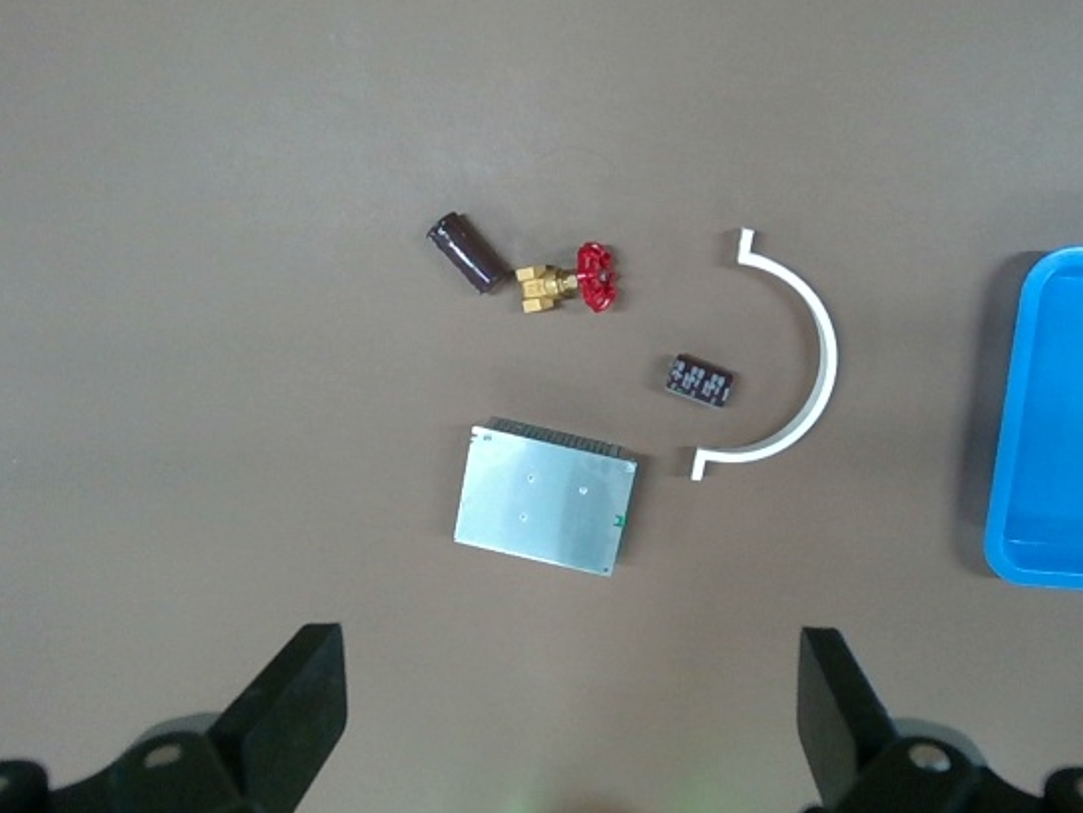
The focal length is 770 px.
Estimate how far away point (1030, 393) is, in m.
0.598
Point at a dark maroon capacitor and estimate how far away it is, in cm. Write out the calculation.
Position in the image: (464, 248)
Edge pixels: (440, 220), (496, 282)
Size in pixels = sqrt((496 - 440)**2 + (282 - 220)**2) = 84 px
Actual size ~ 6.3 cm
Depth = focal length * actual size / size in pixels = 770 * 6.3 / 84 = 57.8 cm
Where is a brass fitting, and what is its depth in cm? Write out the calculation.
Position in the image: (544, 283)
Edge pixels: (523, 291), (576, 281)
Size in pixels = sqrt((576 - 523)**2 + (291 - 281)**2) = 54 px
Actual size ~ 4.1 cm
Depth = focal length * actual size / size in pixels = 770 * 4.1 / 54 = 58.5 cm
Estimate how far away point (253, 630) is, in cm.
68.6
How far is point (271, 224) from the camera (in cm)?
61.3
